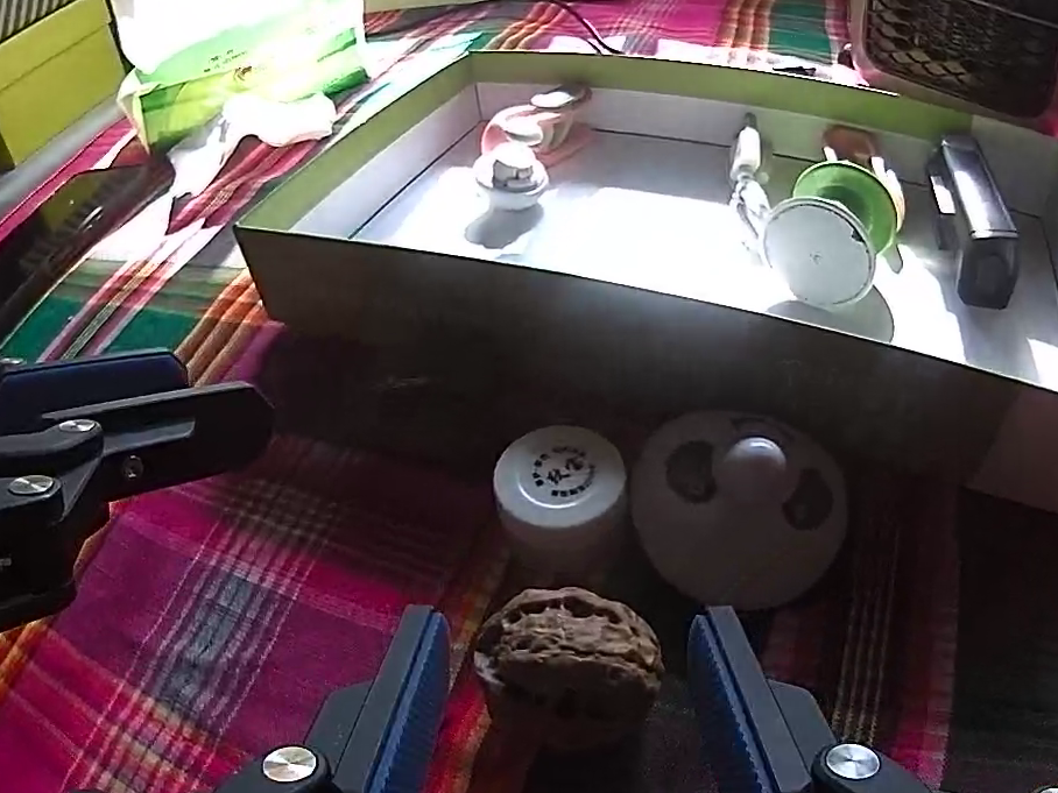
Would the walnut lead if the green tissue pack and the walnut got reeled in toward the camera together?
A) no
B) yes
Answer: B
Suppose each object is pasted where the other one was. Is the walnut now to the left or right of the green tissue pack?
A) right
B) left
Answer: B
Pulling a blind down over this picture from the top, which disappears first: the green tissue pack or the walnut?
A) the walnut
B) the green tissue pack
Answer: B
